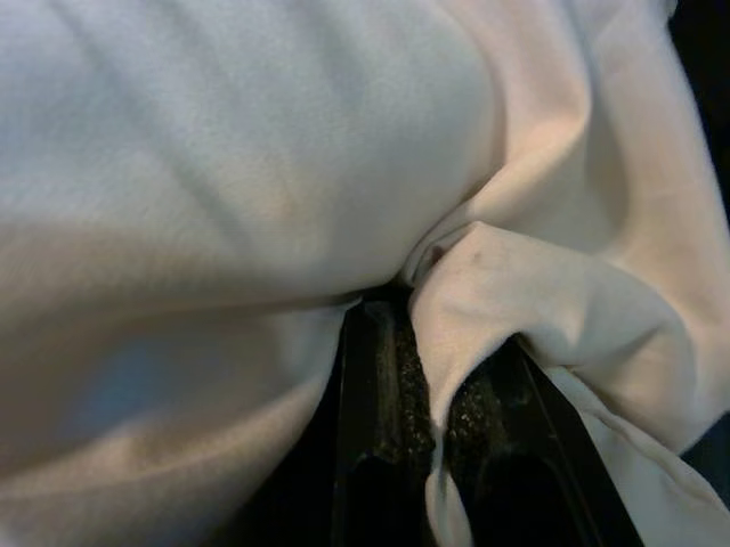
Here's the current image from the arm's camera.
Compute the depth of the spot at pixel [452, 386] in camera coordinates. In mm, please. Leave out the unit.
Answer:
61
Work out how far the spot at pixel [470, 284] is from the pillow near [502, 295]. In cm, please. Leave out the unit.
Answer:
0.5
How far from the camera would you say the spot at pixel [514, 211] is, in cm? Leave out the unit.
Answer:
8.7
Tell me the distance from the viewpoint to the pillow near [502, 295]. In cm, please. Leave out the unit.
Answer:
7.2
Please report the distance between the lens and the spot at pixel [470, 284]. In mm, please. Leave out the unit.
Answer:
72
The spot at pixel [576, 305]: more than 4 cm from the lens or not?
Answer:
yes
